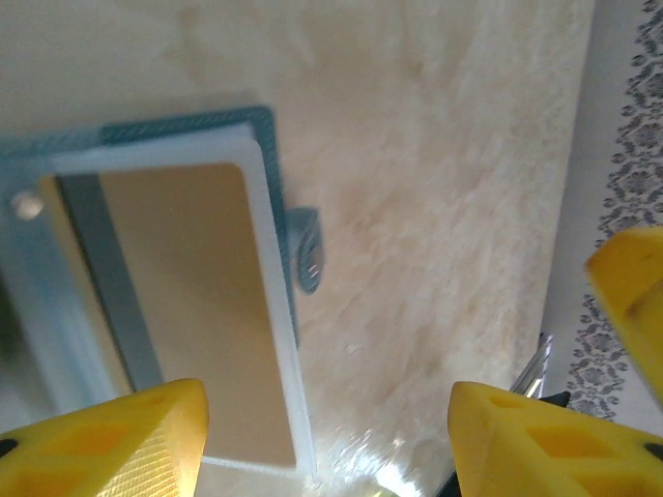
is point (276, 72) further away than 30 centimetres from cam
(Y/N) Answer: N.
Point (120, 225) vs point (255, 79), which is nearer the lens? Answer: Point (120, 225).
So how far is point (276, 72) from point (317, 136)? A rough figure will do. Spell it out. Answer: Three centimetres.
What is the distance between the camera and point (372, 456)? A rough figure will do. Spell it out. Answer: Twenty-seven centimetres.
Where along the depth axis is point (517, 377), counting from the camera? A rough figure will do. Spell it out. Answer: Fifty-four centimetres.
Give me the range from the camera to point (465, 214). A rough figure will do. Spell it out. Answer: Thirty centimetres.
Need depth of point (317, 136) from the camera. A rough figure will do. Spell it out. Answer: Seventeen centimetres.
